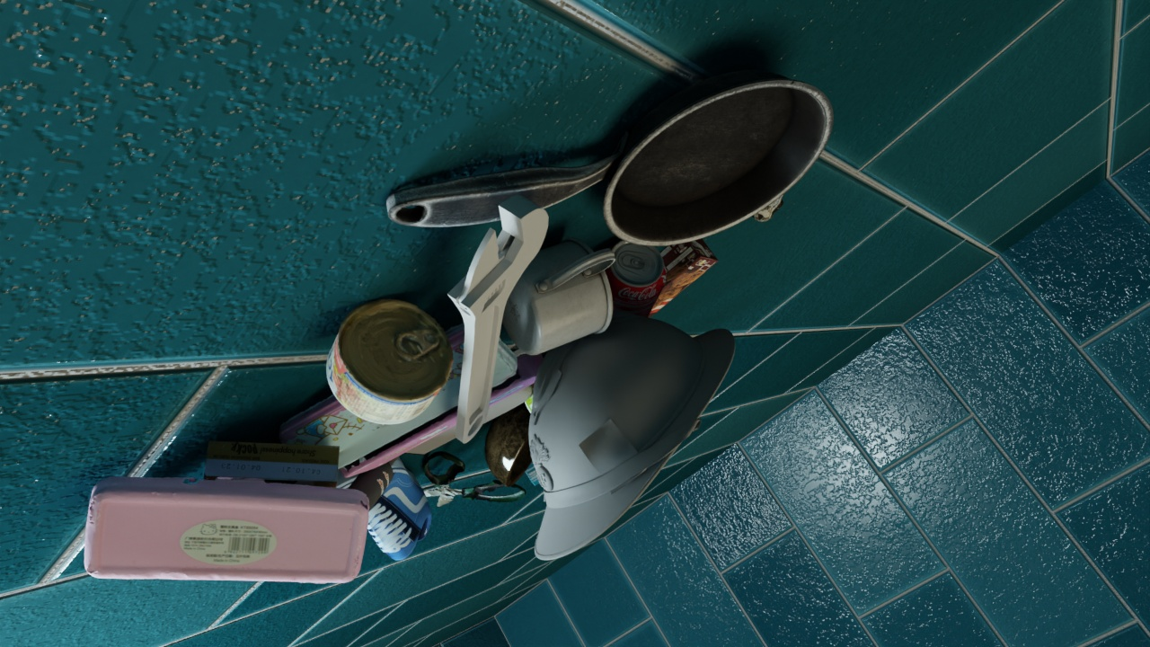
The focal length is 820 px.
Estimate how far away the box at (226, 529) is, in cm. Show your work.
Edge pixels: (84, 527), (367, 533)
True size: about 22.7 cm
Size in the image = sqrt((367 - 84)^2 + (533 - 527)^2) = 283 px
Distance from the camera = focal length * true size / size in the image = 820 * 22.7 / 283 = 65.8 cm
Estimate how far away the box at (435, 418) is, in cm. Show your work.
Edge pixels: (337, 467), (538, 357)
True size: about 20.4 cm
Size in the image = sqrt((538 - 337)^2 + (467 - 357)^2) = 229 px
Distance from the camera = focal length * true size / size in the image = 820 * 20.4 / 229 = 73.0 cm
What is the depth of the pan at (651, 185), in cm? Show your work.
Edge pixels: (407, 225), (809, 84)
True size: about 30.9 cm
Size in the image = sqrt((809 - 407)^2 + (225 - 84)^2) = 426 px
Distance from the camera = focal length * true size / size in the image = 820 * 30.9 / 426 = 59.5 cm
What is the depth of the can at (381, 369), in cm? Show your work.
Edge pixels: (326, 361), (453, 361)
True size: about 9.4 cm
Size in the image = 453 - 326 = 127 px
Distance from the camera = focal length * true size / size in the image = 820 * 9.4 / 127 = 60.7 cm
